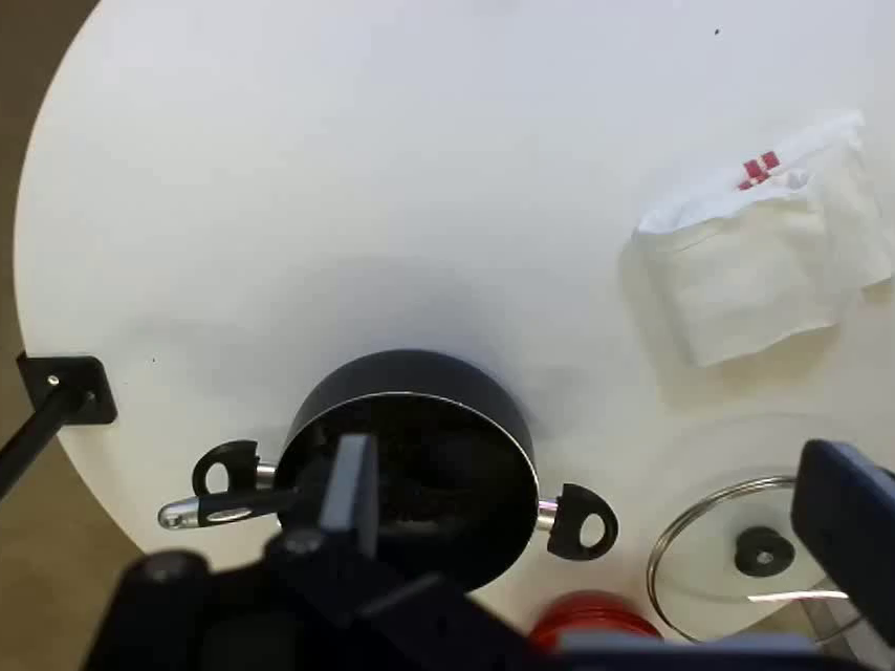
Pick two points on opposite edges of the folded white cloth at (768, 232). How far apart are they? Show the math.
Real span ≈ 16.4 cm
Edges: (740, 163), (809, 331)
Span in pixels = √((809 − 740)² + (331 − 163)²) = 182 px
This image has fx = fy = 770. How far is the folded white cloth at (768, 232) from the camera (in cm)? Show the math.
Depth = focal length × real span ÷ span in pixels = 770 × 16.4 ÷ 182 = 69.4 cm
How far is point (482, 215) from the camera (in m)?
0.668
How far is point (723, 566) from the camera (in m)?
0.857
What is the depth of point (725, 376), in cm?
73.8
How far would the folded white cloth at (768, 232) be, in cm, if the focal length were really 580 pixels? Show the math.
Depth = focal length × real span ÷ span in pixels = 580 × 16.4 ÷ 182 = 52.3 cm
